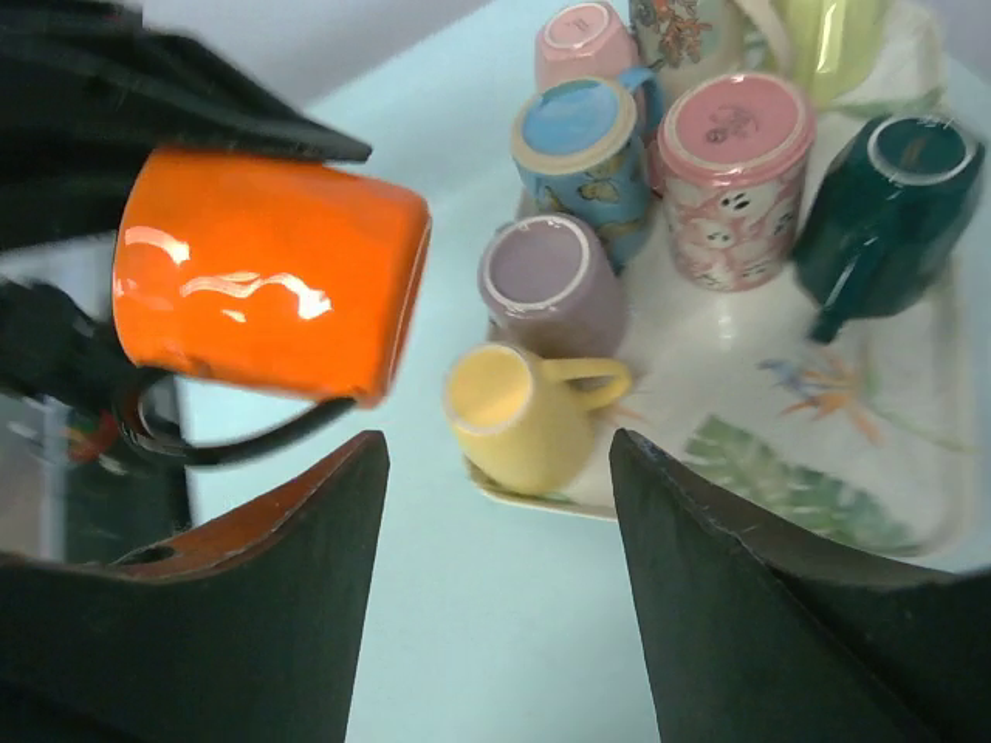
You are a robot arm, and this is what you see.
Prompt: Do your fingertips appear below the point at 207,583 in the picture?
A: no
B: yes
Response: A

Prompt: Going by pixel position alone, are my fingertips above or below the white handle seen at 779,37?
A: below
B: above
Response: A

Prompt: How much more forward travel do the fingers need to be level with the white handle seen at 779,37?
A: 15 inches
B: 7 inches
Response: A

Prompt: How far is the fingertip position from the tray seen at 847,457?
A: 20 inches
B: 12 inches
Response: B

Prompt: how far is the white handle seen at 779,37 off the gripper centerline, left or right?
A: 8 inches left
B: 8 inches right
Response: B

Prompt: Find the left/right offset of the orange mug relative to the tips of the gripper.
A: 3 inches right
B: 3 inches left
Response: B

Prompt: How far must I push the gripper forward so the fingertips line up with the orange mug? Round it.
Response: 2 inches

